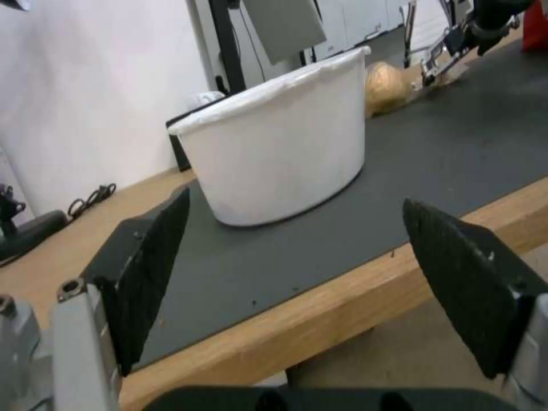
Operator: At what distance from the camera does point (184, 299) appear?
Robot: I'd estimate 21.8 centimeters.
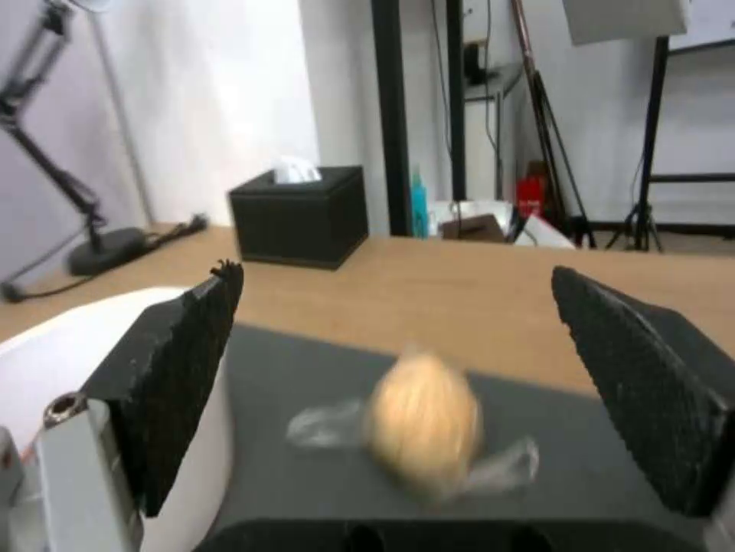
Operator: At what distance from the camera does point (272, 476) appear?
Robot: I'd estimate 29.8 centimeters.
